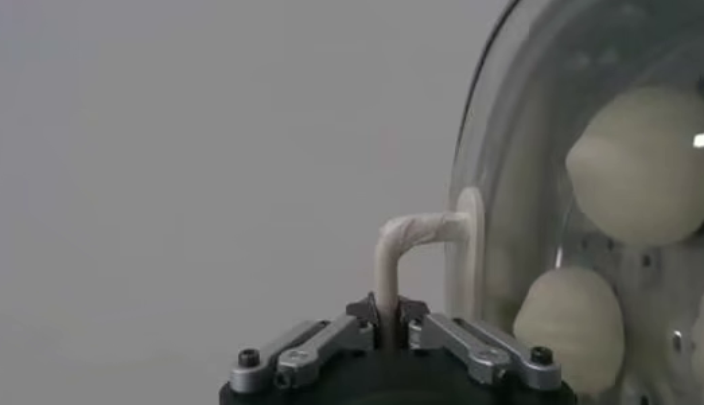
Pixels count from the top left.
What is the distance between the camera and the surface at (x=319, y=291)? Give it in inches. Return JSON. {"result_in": 21.2}
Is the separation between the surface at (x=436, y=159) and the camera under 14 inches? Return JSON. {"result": false}
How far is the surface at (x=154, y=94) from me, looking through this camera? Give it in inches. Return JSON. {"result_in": 20.8}
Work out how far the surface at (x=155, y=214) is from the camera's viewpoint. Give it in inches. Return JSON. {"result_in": 20.3}
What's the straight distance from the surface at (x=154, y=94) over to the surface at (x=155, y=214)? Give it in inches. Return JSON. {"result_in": 5.6}
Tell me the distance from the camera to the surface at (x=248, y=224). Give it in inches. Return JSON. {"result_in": 21.1}
